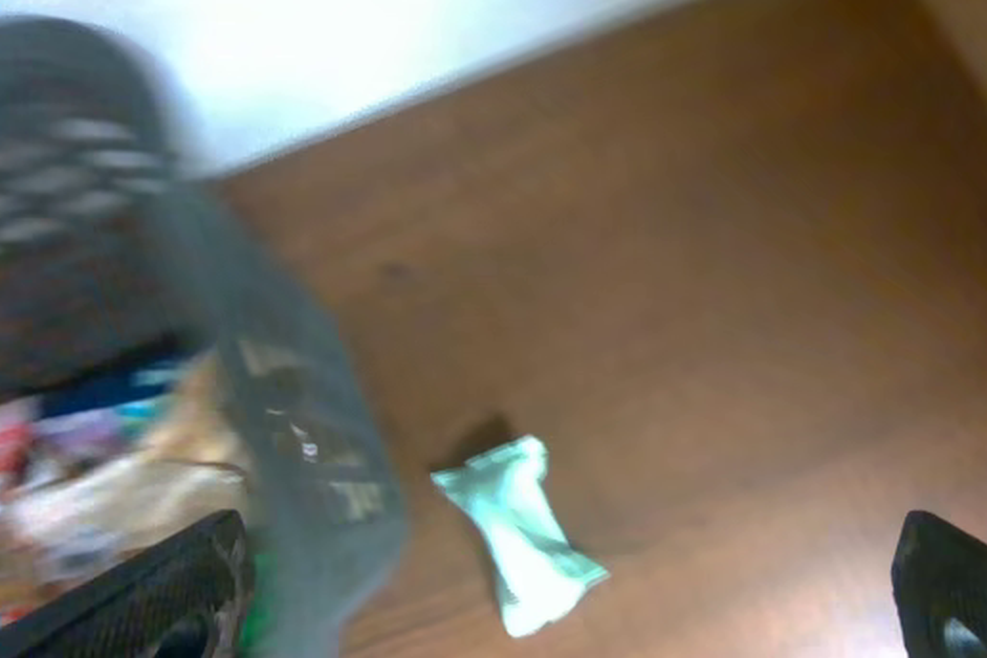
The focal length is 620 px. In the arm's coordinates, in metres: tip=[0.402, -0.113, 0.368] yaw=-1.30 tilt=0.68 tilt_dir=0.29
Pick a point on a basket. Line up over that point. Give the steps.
Basket: pixel (117, 266)
Spot straight below the gripper: (589, 486)
Offset right in the image ~ -0.286 m
Offset up in the image ~ 0.129 m
Image right, in the arm's axes = (cos(yaw), sin(yaw)) = (cos(-1.30), sin(-1.30)) = (0.267, -0.964)
Image up, in the arm's axes = (-sin(yaw), cos(yaw)) = (0.964, 0.267)
Move = offset right * image right + offset up * image up = -0.286 * (0.267, -0.964) + 0.129 * (0.964, 0.267) = (0.048, 0.310) m
New position = tip + move = (0.402, -0.113) + (0.048, 0.310) = (0.450, 0.197) m
Distance to move = sqrt(0.048**2 + 0.310**2) = 0.314 m
Lined up already (within 0.02 m)? 0.314 >= 0.02, so no
